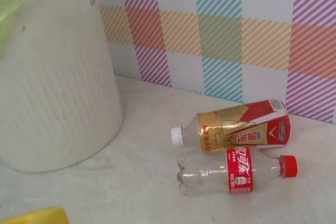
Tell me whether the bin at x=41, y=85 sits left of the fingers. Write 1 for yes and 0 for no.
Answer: 1
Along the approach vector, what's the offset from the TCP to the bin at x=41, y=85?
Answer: approximately 0.292 m
